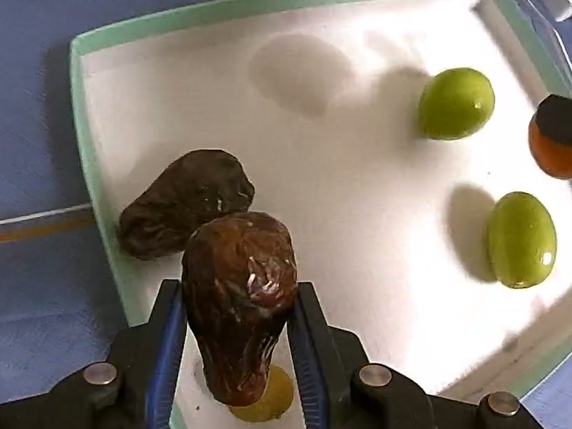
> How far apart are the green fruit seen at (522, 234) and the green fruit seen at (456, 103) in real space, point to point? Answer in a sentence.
The green fruit seen at (456, 103) lies at a distance from the green fruit seen at (522, 234) of about 0.074 meters.
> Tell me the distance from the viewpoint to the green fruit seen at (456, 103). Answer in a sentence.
The camera is separated from the green fruit seen at (456, 103) by 0.194 meters.
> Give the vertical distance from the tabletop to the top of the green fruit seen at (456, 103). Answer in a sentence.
The top of the green fruit seen at (456, 103) is 0.035 meters above the tabletop.
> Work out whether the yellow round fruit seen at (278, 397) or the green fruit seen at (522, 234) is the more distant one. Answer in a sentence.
Comparing the yellow round fruit seen at (278, 397) with the green fruit seen at (522, 234), the object at greater depth is the green fruit.
